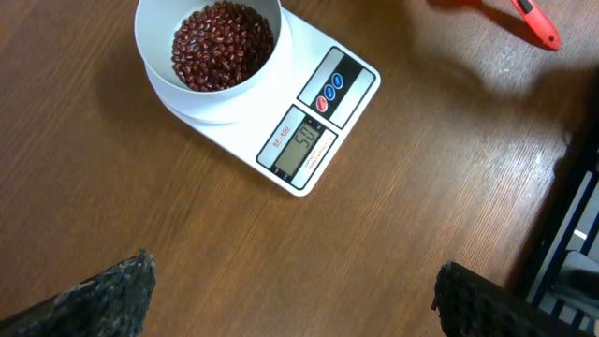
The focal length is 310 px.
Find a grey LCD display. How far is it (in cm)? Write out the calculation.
Pixel: (302, 141)
Edges: (283, 170), (312, 127)
Apparent size = √((312 − 283)² + (170 − 127)²) = 52 px
Real size ≈ 5.1 cm
Distance from the camera = focal length × real size ÷ apparent size = 310 × 5.1 ÷ 52 = 30.4 cm
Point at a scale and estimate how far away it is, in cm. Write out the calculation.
Pixel: (284, 126)
Edges: (218, 145), (301, 20)
Apparent size = √((301 − 218)² + (145 − 20)²) = 150 px
Real size ≈ 15.2 cm
Distance from the camera = focal length × real size ÷ apparent size = 310 × 15.2 ÷ 150 = 31.4 cm
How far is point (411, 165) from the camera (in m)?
0.317
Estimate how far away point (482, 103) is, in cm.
32.4
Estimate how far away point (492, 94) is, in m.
0.326
